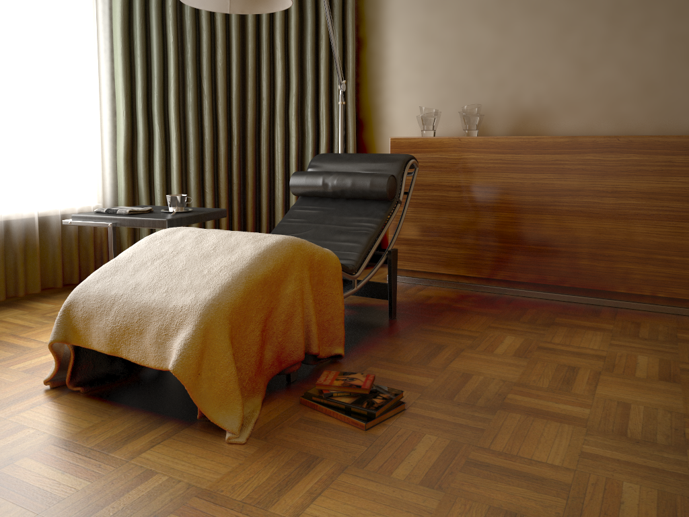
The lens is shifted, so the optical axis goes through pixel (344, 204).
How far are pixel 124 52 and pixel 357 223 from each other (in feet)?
5.99

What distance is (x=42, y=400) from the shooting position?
1.94 m

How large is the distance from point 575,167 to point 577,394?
4.87 feet

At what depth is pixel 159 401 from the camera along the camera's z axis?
1.94 metres

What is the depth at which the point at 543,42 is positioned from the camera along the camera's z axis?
11.8ft

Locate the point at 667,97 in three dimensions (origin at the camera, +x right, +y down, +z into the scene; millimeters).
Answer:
(1799, -597, 3314)

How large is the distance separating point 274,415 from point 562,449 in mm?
842

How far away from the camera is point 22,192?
3125 mm

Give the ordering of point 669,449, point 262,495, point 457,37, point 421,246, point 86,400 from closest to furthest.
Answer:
point 262,495 < point 669,449 < point 86,400 < point 421,246 < point 457,37

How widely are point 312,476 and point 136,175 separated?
266 centimetres

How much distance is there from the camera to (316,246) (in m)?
2.26

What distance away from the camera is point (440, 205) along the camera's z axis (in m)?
3.52

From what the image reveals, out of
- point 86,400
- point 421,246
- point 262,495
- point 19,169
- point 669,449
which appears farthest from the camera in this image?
point 421,246

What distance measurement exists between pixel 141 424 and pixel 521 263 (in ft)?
7.39

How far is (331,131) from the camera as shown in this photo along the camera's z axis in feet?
13.2

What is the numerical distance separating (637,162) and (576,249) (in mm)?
543

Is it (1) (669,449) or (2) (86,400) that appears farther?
(2) (86,400)

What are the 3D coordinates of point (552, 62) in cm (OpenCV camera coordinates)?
(125, -86, 358)

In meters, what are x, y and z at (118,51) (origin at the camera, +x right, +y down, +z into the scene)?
(-1.35, -0.91, 3.54)

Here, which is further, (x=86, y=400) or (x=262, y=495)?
(x=86, y=400)

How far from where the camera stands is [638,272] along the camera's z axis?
305cm

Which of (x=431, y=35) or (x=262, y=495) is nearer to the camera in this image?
(x=262, y=495)

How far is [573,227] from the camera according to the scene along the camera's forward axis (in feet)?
10.4
